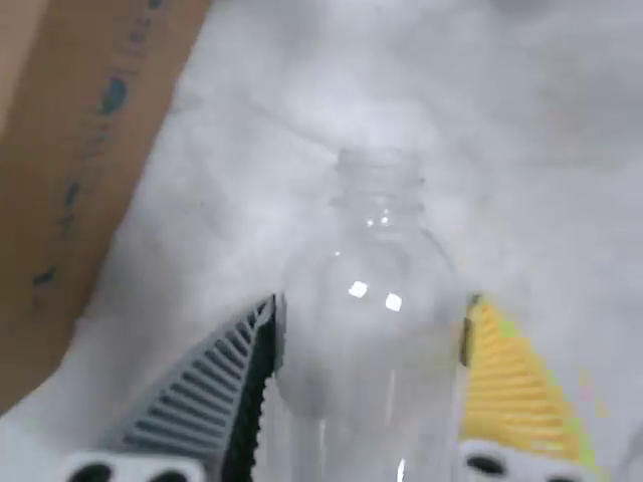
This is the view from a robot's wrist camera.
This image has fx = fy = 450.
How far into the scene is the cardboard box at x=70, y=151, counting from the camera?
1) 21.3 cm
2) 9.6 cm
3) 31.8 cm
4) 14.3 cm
2
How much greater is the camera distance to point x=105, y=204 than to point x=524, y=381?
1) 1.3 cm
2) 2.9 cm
2
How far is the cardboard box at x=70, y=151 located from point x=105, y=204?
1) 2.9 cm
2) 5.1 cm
1
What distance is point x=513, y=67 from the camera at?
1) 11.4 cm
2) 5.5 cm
1
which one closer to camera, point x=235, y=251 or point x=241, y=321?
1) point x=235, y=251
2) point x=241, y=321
2
